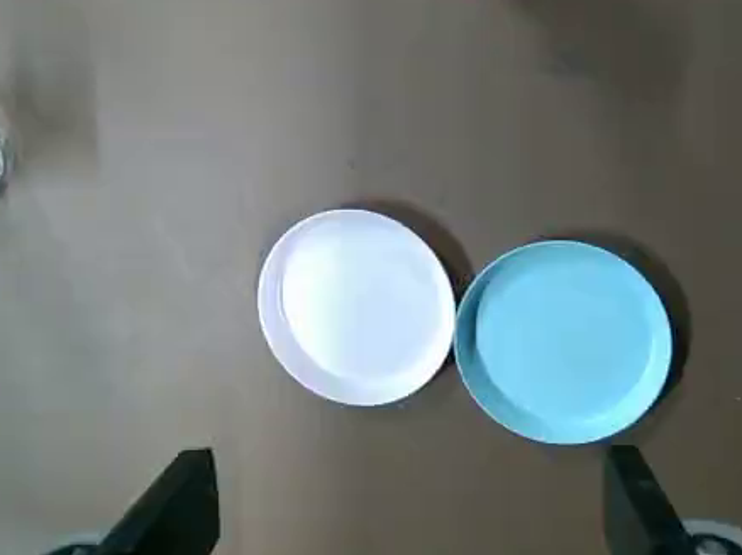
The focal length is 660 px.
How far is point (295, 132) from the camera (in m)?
0.588
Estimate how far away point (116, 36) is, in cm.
60.4
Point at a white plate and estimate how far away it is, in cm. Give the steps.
Location: (356, 305)
Opposite edges: (284, 235), (429, 379)
Span in the image = sqrt((429 - 284)^2 + (379 - 235)^2) = 204 px
True span: about 18.5 cm
Depth = focal length * true span / span in the image = 660 * 18.5 / 204 = 59.9 cm
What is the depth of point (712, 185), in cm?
52.9
